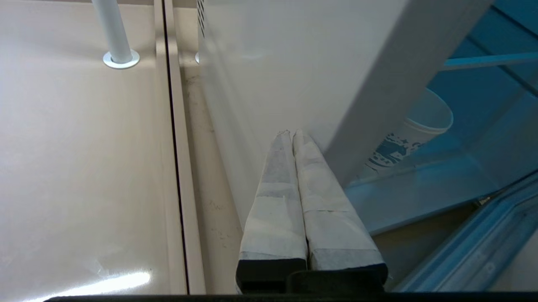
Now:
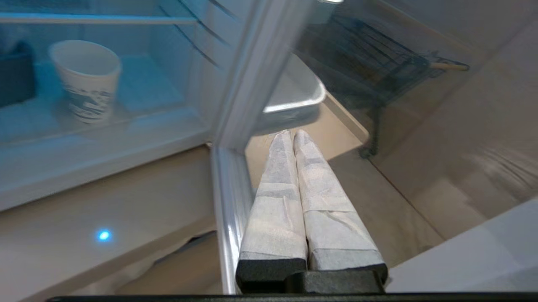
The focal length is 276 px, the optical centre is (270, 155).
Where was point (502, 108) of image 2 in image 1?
out of view
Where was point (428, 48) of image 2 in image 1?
out of view
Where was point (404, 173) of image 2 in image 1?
out of view
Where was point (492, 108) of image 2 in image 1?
out of view
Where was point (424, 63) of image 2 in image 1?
out of view
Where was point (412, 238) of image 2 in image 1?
out of view
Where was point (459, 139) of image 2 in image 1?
out of view
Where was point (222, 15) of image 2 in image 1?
out of view
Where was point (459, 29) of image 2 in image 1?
out of view
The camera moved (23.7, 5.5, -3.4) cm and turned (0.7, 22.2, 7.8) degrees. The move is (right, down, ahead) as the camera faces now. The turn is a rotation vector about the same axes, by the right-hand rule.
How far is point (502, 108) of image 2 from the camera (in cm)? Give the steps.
In image 1: out of view, so can't triangulate
Depth by eye ≈ 135.4 cm
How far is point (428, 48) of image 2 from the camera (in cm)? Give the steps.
In image 1: out of view, so can't triangulate
Depth by eye ≈ 151.6 cm
